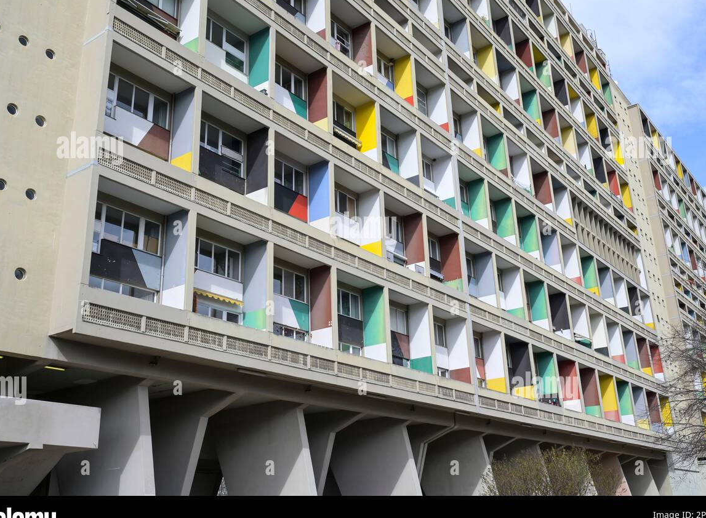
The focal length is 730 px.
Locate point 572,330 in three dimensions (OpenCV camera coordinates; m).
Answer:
(11.04, 3.58, 36.86)

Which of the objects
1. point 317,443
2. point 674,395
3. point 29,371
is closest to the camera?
point 29,371

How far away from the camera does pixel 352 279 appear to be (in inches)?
921

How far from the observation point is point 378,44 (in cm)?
2892

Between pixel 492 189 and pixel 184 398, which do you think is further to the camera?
pixel 492 189

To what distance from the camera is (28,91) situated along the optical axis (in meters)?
16.4

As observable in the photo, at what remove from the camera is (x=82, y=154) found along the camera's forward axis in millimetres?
16423

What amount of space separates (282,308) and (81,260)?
23.3 feet

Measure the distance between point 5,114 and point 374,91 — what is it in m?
14.0

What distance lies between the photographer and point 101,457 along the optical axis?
53.5 feet

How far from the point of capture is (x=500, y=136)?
36.2 m

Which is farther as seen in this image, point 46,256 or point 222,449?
point 222,449

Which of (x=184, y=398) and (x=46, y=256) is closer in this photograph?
(x=46, y=256)

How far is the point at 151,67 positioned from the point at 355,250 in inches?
331

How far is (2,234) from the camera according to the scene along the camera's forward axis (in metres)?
15.0

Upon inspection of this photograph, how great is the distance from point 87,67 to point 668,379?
140 ft

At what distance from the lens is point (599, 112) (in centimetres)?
5183

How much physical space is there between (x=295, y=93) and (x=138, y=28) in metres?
7.37

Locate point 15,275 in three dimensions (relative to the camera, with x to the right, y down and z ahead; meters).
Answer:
(-6.84, 0.33, 14.98)

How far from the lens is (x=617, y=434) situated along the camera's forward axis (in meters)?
37.2

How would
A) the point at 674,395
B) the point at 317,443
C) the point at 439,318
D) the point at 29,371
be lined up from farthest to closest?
1. the point at 674,395
2. the point at 439,318
3. the point at 317,443
4. the point at 29,371

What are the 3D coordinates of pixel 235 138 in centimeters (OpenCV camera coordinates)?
(-344, -352, 2151)

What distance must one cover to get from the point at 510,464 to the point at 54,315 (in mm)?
18750
